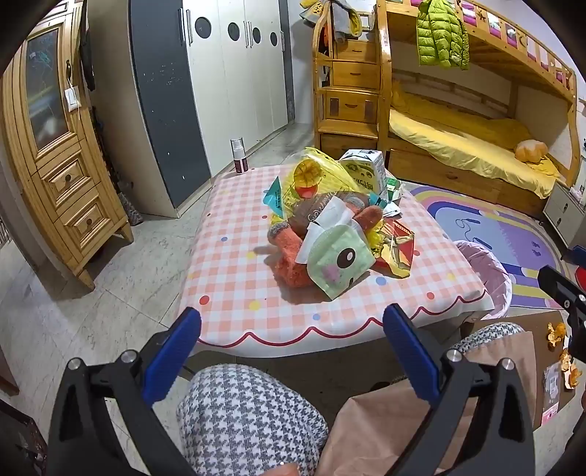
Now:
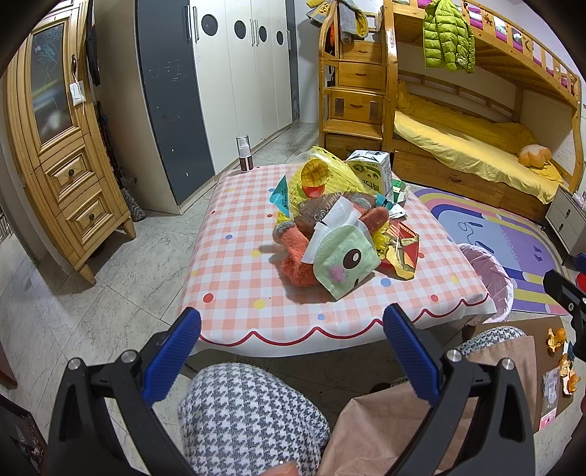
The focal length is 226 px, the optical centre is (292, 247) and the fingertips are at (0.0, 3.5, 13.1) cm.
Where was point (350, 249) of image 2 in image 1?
[343, 248]
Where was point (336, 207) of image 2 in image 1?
[328, 207]
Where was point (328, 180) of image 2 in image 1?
[321, 180]
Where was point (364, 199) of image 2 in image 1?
[357, 198]
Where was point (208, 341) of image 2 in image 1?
[205, 343]
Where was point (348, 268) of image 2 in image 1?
[342, 267]
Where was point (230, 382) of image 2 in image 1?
[226, 382]
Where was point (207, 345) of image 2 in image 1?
[204, 347]
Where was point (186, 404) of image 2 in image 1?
[184, 406]
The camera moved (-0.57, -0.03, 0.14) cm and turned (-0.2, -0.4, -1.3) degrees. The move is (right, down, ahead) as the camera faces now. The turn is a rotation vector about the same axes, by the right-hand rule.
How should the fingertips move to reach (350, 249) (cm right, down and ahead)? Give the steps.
Match in image 1: (343, 248)
Lens distortion: small
Corrected for the turn = (343, 248) rotated by (0.2, 0.4, 1.3) degrees = (345, 248)
Parallax in x = 345 − 350 = -5 px, too small to triangulate
Depth by eye ≈ 25.4 cm
Right of the camera ≈ 6.7 cm
Down from the camera ≈ 0.2 cm
Offset = (right, down, depth) − fingertips = (6.7, 0.2, 25.4) − (0.0, 3.5, 13.1) = (6.7, -3.3, 12.3) cm
Would closing now pinch that exact spot? no
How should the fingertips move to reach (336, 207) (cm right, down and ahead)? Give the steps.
Match in image 1: (328, 207)
Lens distortion: small
Corrected for the turn = (328, 207) rotated by (0.2, 0.4, 1.3) degrees = (331, 207)
Parallax in x = 331 − 336 = -5 px, too small to triangulate
Depth by eye ≈ 24.7 cm
Right of the camera = (x − centre x) × depth ÷ focal length = (336 − 292) × 24.7 ÷ 226 = 4.8 cm
Down from the camera = (y − centre y) × depth ÷ focal length = (207 − 247) × 24.7 ÷ 226 = -4.4 cm
Offset = (right, down, depth) − fingertips = (4.8, -4.4, 24.7) − (0.0, 3.5, 13.1) = (4.8, -7.9, 11.6) cm
Would closing now pinch that exact spot? no
